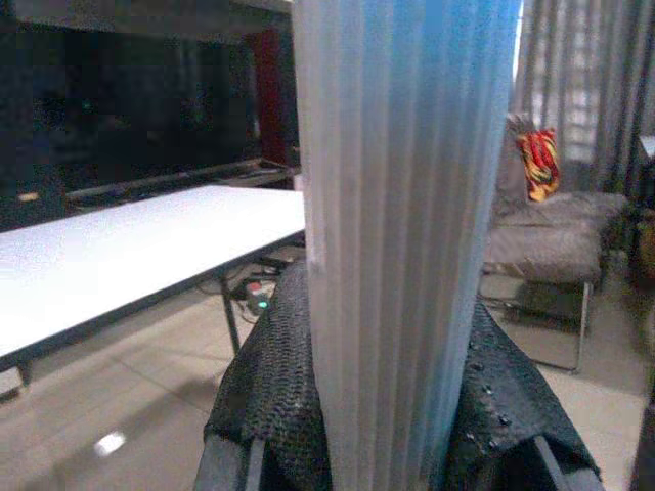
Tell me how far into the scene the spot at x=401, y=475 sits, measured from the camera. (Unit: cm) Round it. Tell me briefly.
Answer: Close to 6cm.
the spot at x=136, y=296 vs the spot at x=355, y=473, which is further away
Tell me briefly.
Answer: The spot at x=136, y=296, I'd say.
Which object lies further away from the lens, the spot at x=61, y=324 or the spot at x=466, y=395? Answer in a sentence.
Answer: The spot at x=61, y=324 is the more distant one.
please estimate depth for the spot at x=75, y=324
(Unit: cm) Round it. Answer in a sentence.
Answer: I'd say 54cm.
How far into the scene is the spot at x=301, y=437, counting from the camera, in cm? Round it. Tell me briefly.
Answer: 6cm or so.
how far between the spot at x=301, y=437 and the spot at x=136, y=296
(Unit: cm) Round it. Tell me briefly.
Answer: Straight line: 61cm.
